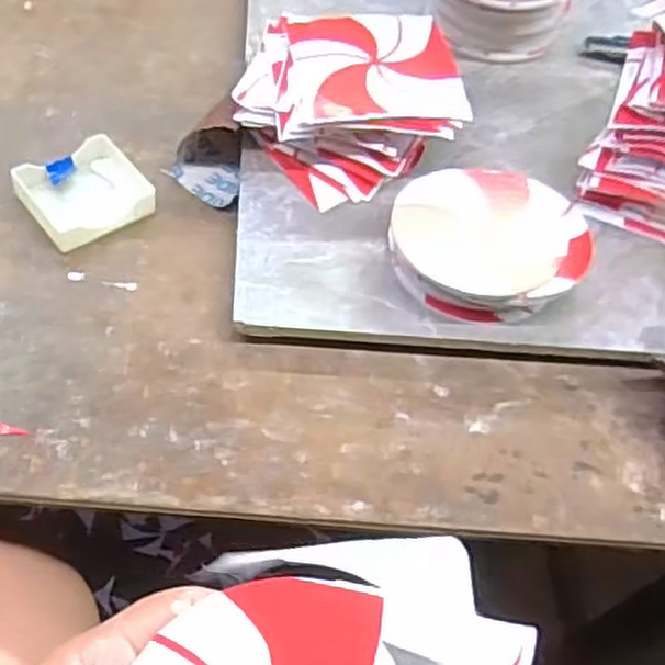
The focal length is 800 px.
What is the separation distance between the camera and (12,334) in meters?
0.468

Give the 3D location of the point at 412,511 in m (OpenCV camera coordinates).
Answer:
(0.041, 0.099, 0.443)

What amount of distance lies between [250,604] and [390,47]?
1.479 feet

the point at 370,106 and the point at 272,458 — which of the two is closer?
the point at 272,458

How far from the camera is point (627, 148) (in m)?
0.558

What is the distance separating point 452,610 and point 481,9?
0.536 meters

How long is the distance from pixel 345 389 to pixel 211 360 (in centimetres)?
8.2

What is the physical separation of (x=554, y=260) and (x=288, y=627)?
13.79 inches

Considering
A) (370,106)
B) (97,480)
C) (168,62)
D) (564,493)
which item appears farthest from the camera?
(168,62)

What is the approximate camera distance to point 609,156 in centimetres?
56.7

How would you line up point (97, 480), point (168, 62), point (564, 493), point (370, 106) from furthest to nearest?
point (168, 62), point (370, 106), point (564, 493), point (97, 480)

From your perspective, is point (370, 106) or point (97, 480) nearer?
point (97, 480)

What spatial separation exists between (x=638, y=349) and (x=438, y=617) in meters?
0.355

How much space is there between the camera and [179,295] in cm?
50.7

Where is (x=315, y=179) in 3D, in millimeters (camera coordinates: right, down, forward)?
(-16, -98, 564)

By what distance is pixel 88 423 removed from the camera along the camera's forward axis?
0.442 m

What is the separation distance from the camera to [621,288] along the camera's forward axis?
547mm

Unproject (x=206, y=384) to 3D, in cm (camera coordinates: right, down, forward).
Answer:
(-7.6, 3.2, 47.2)

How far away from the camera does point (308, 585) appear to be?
0.685ft

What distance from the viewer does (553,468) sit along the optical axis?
18.65 inches

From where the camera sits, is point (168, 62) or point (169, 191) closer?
point (169, 191)

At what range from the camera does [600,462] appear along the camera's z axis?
0.483 meters

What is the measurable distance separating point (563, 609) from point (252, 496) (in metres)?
0.778
